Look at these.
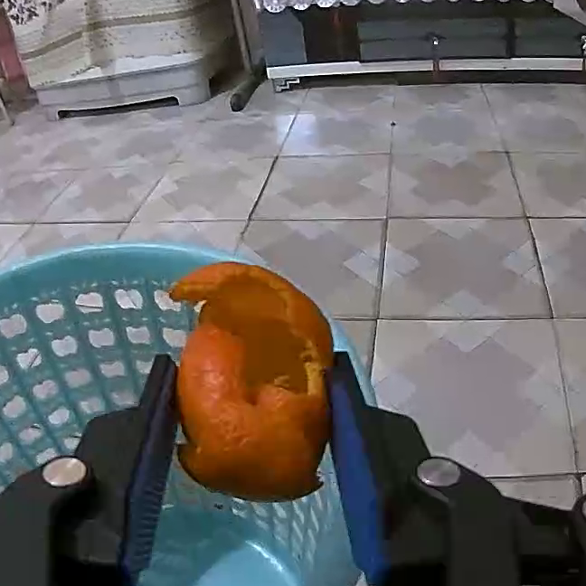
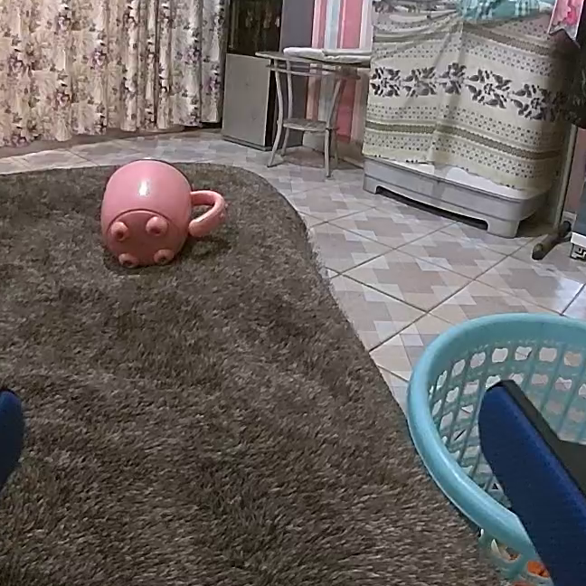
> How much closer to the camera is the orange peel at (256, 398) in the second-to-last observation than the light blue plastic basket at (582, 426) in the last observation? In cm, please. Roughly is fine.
28 cm
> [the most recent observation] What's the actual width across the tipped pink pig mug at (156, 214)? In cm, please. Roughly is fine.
8 cm
